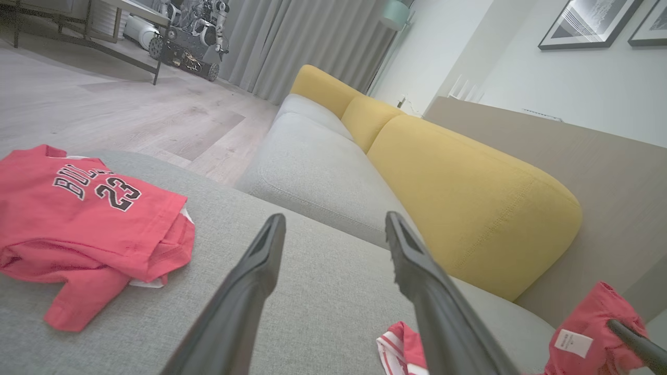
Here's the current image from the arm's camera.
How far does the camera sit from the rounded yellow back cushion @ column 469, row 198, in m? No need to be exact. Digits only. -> 0.8
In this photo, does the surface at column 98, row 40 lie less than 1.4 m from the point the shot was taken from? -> no
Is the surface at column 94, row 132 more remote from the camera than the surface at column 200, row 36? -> no
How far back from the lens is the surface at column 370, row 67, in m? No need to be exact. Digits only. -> 3.4
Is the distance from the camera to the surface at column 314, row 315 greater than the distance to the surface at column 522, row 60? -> no
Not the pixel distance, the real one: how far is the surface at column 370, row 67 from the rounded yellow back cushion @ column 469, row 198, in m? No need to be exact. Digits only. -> 3.2
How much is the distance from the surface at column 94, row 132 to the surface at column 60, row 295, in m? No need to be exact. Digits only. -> 1.2
